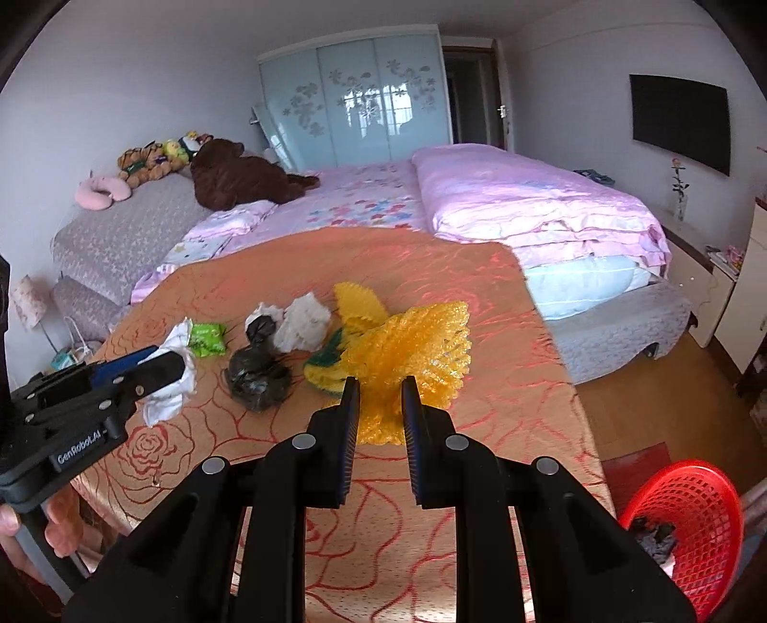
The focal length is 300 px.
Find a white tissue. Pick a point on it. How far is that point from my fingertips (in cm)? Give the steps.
Where the fingertips would meet: pixel (383, 397), depth ≈ 12.9 cm
White tissue: pixel (302, 329), depth ≈ 24.4 cm
Forward = object depth - fingertip depth = 24.4 - 12.9 = 11.5 cm
Right of the fingertips ≈ -6.8 cm
Down from the fingertips ≈ -2.5 cm
Straight-line distance = √(forward² + right² + down²) = √(11.5² + (-6.8)² + (-2.5)²) = 13.6 cm
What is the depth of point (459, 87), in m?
2.836
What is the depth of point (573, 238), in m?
0.662
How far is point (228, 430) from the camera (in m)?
0.199
